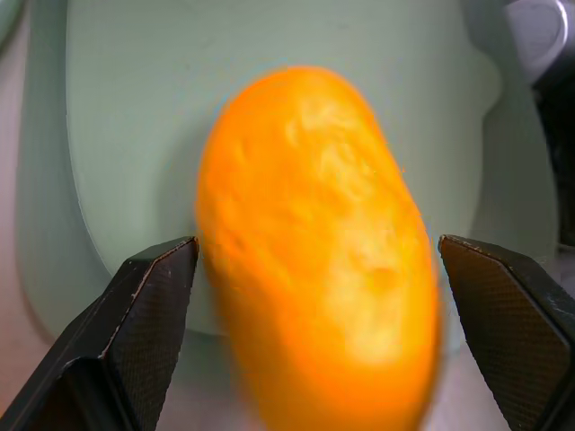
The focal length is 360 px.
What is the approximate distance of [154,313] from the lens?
2.82 inches

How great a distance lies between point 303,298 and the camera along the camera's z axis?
6.7 cm

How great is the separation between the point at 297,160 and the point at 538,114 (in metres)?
0.122

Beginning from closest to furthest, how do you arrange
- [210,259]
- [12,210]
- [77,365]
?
[77,365], [210,259], [12,210]

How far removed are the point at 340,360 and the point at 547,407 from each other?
0.117ft

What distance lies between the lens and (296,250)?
0.068 m

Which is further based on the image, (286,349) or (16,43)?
(16,43)

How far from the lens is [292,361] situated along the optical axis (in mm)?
69

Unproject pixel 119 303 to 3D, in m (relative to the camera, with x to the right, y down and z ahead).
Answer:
(-0.031, 0.016, 0.064)

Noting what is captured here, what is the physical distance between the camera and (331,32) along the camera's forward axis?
14.7 cm

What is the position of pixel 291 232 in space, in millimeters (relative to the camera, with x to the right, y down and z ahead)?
(1, 3, 69)

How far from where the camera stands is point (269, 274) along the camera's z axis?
6.9 cm

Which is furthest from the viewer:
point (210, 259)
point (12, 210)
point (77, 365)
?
point (12, 210)

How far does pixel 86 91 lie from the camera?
0.445 feet

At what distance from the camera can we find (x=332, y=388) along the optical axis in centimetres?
6.8

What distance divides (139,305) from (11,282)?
0.088m

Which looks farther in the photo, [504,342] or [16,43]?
[16,43]

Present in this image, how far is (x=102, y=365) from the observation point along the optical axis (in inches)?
2.18

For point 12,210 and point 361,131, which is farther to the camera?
point 12,210

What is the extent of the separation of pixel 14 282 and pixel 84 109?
0.068 metres

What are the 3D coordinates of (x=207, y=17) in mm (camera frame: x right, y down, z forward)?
(-33, -84, 147)

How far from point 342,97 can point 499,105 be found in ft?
0.316

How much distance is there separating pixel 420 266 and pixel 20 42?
0.569ft
